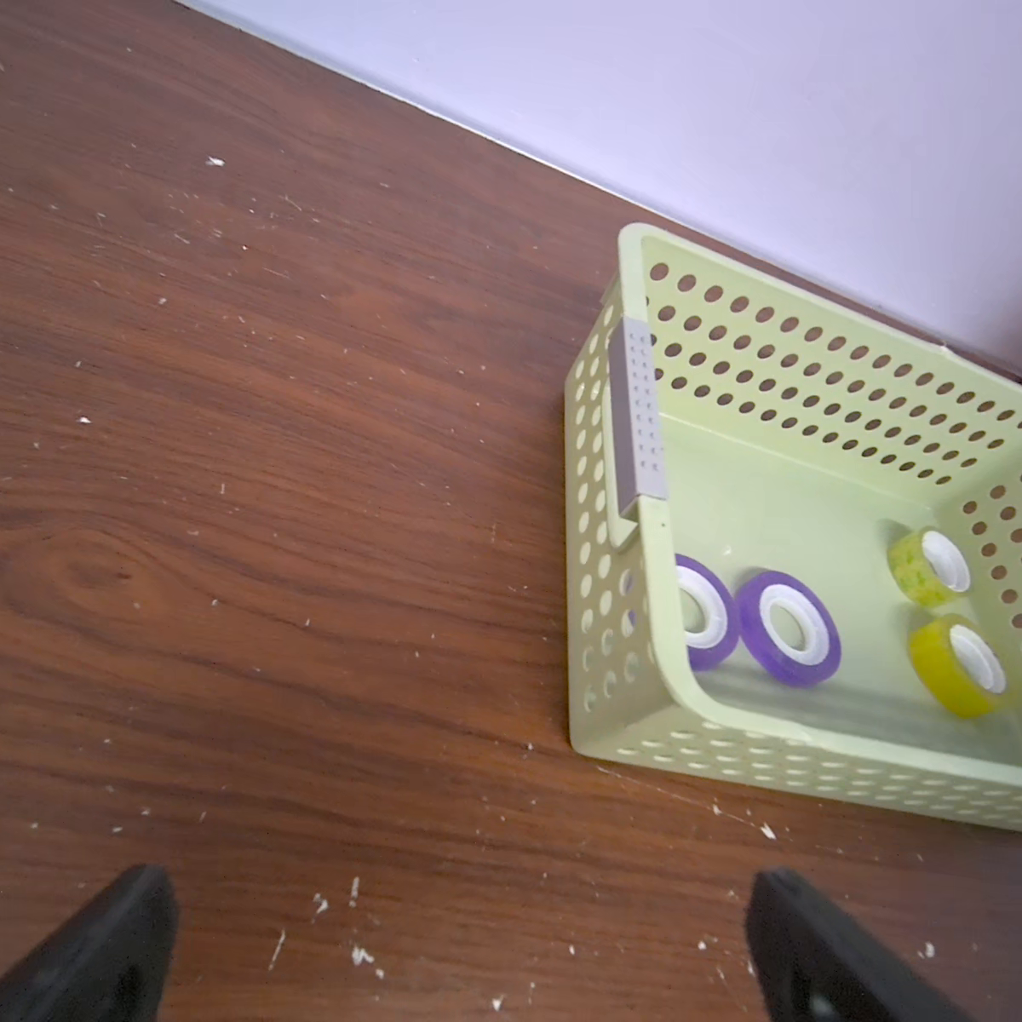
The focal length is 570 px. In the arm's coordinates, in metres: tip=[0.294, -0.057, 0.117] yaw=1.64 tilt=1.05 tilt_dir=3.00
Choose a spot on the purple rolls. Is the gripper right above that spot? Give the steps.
Purple rolls: at (789, 628)
Going straight down, the gripper lands at: (352, 897)
Error right in the image ~ 0.209 m
Error up in the image ~ 0.111 m
Image right, in the arm's axes = (cos(yaw), sin(yaw)) = (cos(1.64), sin(1.64)) = (-0.069, 0.998)
Image up, in the arm's axes = (-sin(yaw), cos(yaw)) = (-0.998, -0.069)
Move = error right * image right + error up * image up = 0.209 * (-0.069, 0.998) + 0.111 * (-0.998, -0.069) = (-0.125, 0.201) m
New position = tip + move = (0.294, -0.057) + (-0.125, 0.201) = (0.169, 0.144) m
Length of the move = sqrt((-0.125)**2 + 0.201**2) = 0.237 m
Lined up (within 0.02 m)? 0.237 >= 0.02, so no
